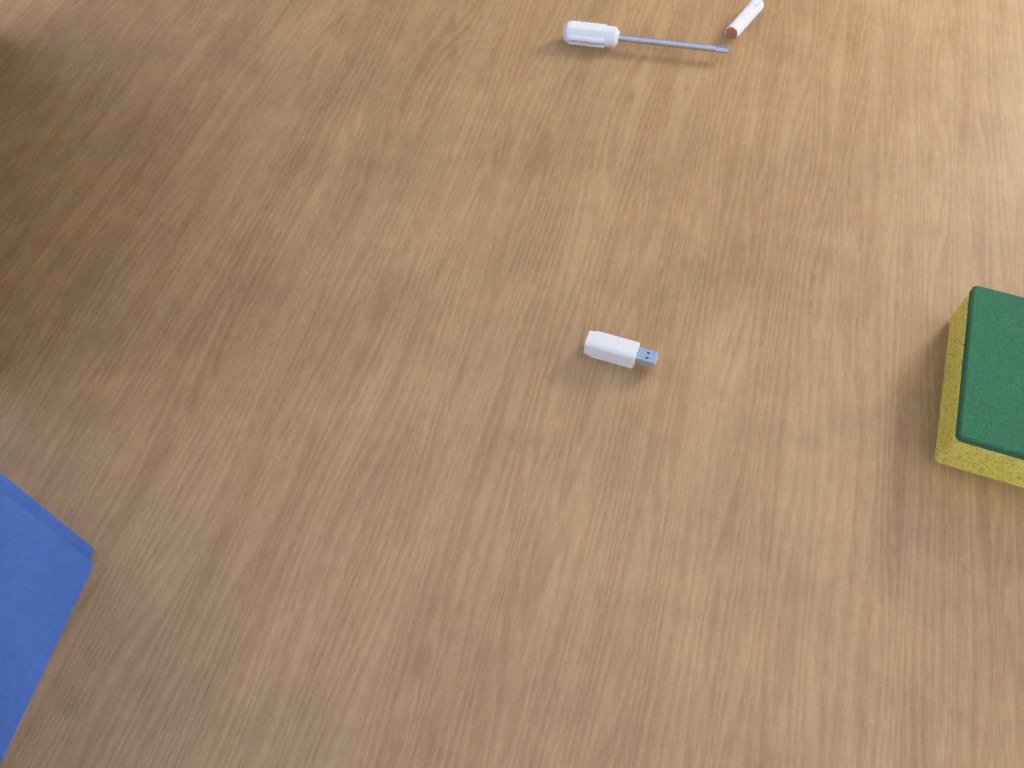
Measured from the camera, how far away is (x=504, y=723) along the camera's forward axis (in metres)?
0.391

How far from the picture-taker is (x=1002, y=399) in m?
0.442

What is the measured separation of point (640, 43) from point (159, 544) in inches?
19.16

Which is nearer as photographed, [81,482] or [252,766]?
[252,766]

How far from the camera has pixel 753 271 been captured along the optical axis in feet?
1.736

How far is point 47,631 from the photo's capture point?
0.402 m

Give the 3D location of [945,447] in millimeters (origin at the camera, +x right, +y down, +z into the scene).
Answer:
(231, 34, 447)

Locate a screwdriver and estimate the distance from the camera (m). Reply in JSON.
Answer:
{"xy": [612, 38], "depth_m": 0.632}

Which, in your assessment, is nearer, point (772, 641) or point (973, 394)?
point (772, 641)

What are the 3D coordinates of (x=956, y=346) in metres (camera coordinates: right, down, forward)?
(0.254, -0.021, 0.479)

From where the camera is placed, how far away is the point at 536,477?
456mm

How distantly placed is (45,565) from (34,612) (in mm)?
22

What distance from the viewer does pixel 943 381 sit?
1.584ft

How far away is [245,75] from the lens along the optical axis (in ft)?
2.069

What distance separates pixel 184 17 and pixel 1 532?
1.553ft

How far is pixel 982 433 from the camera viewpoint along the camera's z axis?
432 millimetres

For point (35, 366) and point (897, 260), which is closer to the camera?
point (35, 366)

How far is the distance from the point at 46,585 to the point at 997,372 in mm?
496
